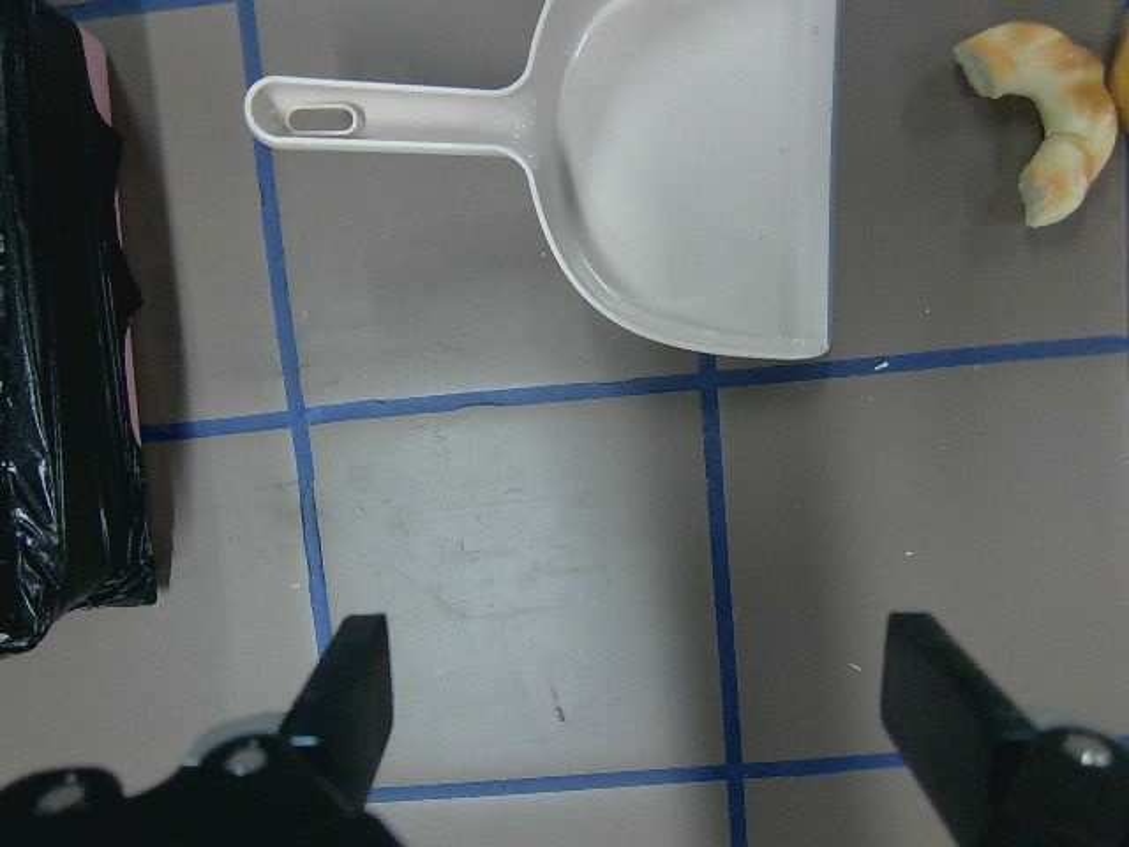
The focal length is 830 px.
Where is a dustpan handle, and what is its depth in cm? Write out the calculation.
Position in the image: (291, 113)
Edges: (245, 111), (531, 122)
Apparent span = √((531 − 245)² + (122 − 111)²) = 286 px
Actual span ≈ 12.9 cm
Distance = focal length × actual span ÷ apparent span = 830 × 12.9 ÷ 286 = 37.4 cm
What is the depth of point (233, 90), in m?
0.458
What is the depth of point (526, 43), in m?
0.451
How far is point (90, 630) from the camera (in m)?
0.500
